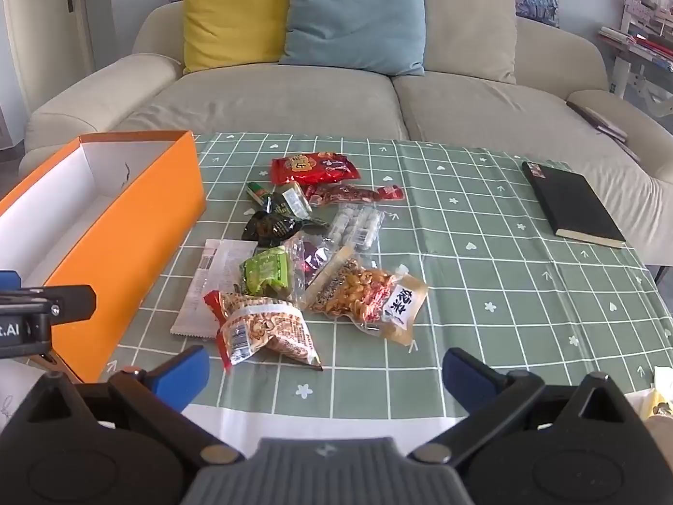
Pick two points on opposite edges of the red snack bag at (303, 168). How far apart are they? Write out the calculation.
True span ≈ 12.1 cm
Edges: (270, 172), (353, 164)
Apparent span = √((353 - 270)² + (172 - 164)²) = 83 px
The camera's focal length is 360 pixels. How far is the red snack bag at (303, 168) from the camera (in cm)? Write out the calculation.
Depth = focal length × true span / apparent span = 360 × 12.1 / 83 = 52.5 cm
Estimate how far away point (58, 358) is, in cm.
23.2
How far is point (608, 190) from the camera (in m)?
0.665
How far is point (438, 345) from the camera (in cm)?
32.5
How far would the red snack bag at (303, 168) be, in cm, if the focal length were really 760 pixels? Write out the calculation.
Depth = focal length × true span / apparent span = 760 × 12.1 / 83 = 110.8 cm
